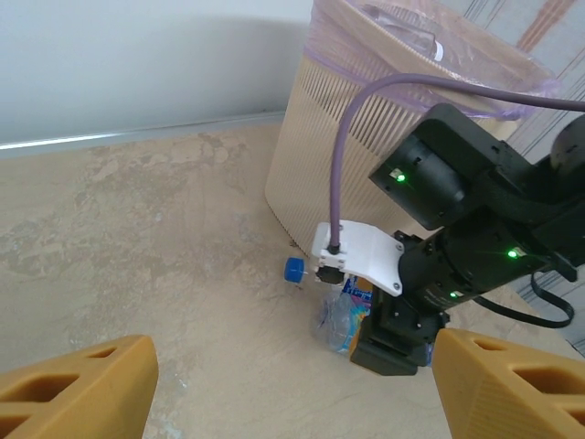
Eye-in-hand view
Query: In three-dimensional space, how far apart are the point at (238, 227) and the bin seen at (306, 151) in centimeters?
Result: 15.0 cm
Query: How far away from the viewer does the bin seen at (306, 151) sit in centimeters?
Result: 43.5 cm
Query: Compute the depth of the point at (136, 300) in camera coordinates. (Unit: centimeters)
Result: 38.7 cm
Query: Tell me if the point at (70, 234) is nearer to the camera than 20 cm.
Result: no
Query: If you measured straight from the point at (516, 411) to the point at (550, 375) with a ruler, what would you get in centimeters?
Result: 1.6 cm
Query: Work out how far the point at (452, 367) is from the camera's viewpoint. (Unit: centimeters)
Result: 8.4 cm
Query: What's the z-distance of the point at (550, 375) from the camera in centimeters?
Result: 7.0 cm
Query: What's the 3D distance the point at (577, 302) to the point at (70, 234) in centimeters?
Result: 78.3 cm
